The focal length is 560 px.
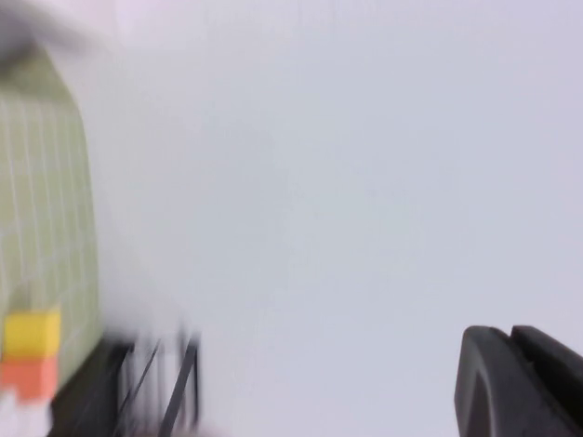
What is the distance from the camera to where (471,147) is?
72.3cm

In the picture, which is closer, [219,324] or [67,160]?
[67,160]

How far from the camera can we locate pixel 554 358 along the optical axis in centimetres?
9.5

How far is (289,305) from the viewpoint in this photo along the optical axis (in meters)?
0.760

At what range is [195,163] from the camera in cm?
74.0

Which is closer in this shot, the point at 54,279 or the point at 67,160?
the point at 54,279

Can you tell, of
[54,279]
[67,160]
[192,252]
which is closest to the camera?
[54,279]

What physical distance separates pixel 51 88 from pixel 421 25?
0.469 meters

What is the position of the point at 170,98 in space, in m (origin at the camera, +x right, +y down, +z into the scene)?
(-0.157, -0.156, 0.731)

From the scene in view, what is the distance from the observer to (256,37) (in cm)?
72.0

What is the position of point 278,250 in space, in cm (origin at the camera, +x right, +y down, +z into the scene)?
(-1.7, 4.3, 75.0)

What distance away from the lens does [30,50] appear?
709mm

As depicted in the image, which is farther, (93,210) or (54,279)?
(93,210)

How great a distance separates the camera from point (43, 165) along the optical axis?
62.1 centimetres

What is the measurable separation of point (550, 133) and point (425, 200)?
6.88 inches

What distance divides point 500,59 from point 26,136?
1.834 ft

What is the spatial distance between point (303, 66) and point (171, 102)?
0.177 meters

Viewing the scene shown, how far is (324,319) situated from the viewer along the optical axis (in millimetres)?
760

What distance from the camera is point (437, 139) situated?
2.375 ft

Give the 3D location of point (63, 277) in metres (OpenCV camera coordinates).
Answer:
(-0.264, 0.069, 0.652)

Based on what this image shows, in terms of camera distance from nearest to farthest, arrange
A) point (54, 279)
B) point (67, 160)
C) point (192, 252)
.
point (54, 279)
point (67, 160)
point (192, 252)

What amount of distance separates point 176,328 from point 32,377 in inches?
11.73
